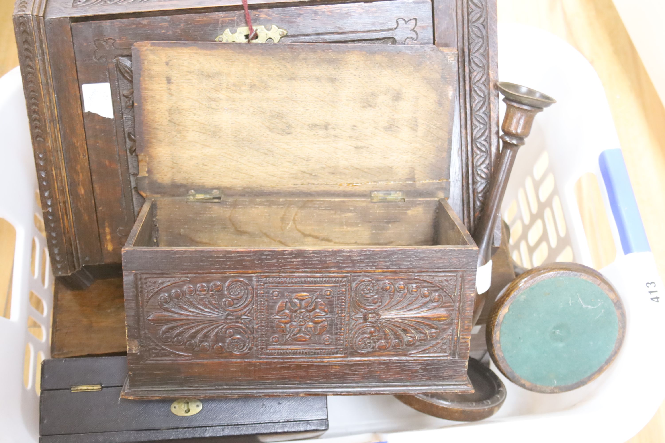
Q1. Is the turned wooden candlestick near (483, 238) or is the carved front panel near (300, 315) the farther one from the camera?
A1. The turned wooden candlestick is the farther one.

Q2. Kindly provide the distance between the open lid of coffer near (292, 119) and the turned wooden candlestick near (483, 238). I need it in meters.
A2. Around 0.21m.

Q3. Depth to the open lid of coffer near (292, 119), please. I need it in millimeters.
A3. The camera is 699mm from the open lid of coffer near (292, 119).

